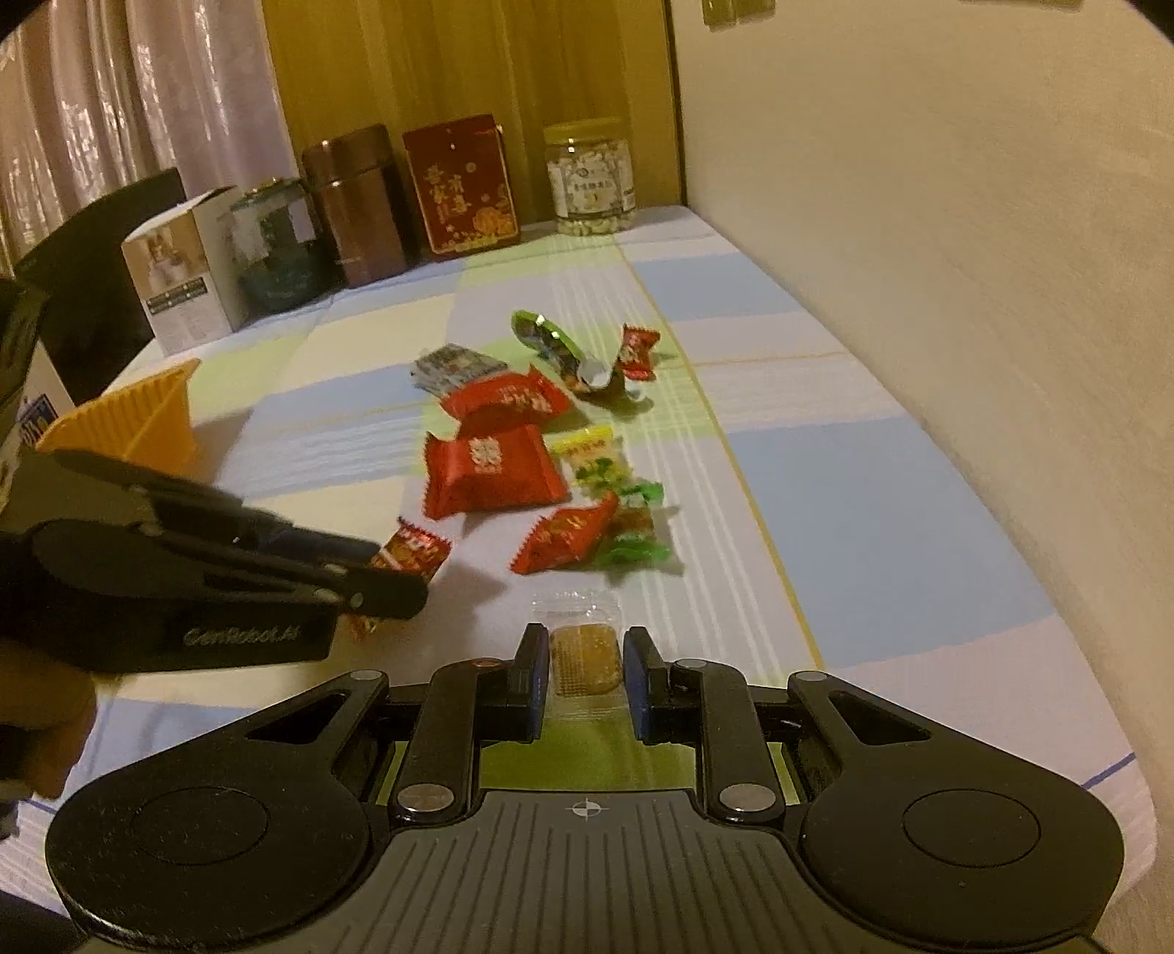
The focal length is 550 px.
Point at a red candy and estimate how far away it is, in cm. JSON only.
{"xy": [507, 468], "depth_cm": 26.0}
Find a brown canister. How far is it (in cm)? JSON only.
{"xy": [352, 177], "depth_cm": 50.9}
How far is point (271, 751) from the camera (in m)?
0.061
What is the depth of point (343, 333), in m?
0.491
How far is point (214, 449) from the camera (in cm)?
37.2
